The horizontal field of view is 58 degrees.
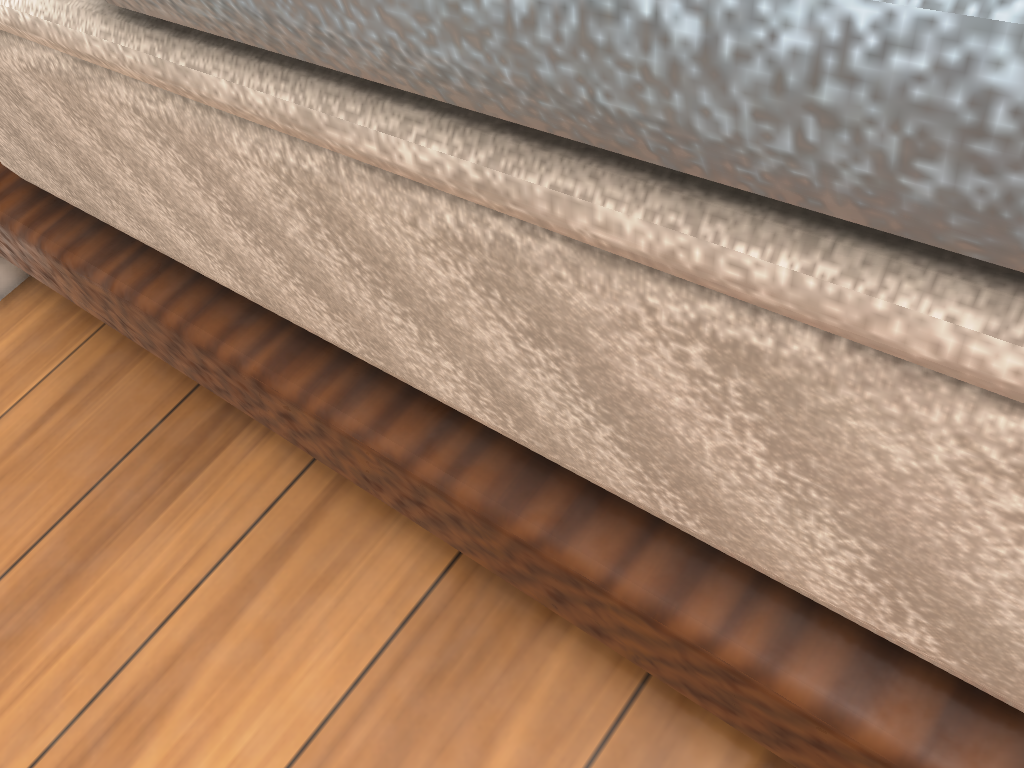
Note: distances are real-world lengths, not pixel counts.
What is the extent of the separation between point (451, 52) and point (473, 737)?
0.663m

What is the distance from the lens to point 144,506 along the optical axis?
113.5 cm

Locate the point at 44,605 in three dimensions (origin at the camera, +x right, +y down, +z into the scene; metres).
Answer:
(-0.547, 0.259, 1.080)

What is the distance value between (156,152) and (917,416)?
0.620m

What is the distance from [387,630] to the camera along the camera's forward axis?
95.3cm

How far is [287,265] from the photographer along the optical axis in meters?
0.754

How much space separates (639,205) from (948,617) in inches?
11.19

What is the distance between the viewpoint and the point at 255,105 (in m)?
0.570

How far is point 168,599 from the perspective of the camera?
104.2 cm

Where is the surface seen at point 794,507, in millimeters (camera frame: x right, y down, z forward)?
(157, 69, 513)

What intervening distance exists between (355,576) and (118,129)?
0.506 m

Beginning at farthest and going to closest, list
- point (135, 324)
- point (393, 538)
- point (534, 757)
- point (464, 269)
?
point (135, 324) → point (393, 538) → point (534, 757) → point (464, 269)

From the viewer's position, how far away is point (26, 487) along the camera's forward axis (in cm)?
120.3

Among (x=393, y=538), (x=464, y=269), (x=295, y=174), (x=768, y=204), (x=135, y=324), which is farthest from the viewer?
(x=135, y=324)

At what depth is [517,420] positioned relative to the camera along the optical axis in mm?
685

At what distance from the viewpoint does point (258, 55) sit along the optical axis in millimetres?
560

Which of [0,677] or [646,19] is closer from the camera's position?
[646,19]

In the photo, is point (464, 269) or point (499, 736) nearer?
point (464, 269)

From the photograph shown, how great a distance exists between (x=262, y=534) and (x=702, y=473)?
0.661 m

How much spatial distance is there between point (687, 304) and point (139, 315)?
797 millimetres

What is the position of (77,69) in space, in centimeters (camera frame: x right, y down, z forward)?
(-34.8, -25.2, 73.8)

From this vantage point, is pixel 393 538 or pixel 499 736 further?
pixel 393 538

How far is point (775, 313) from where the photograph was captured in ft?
1.338
